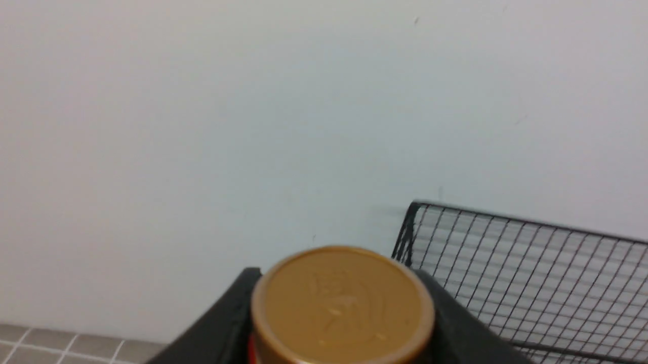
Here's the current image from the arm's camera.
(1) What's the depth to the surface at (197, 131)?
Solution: 37.2 cm
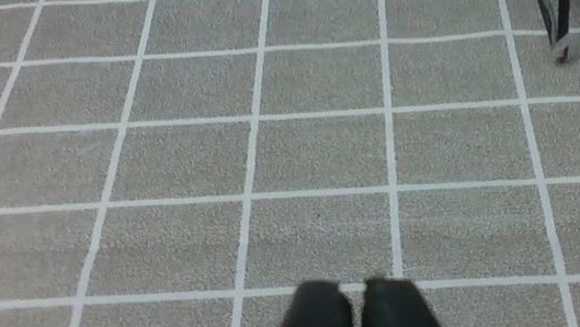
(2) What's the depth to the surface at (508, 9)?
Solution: 38.6 cm
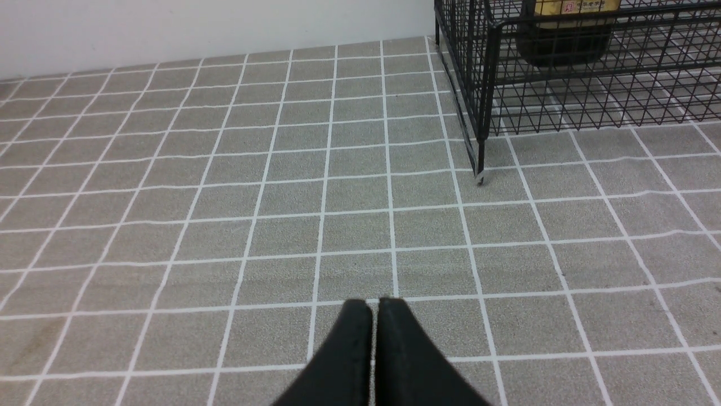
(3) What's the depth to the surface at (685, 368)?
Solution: 25.2 cm
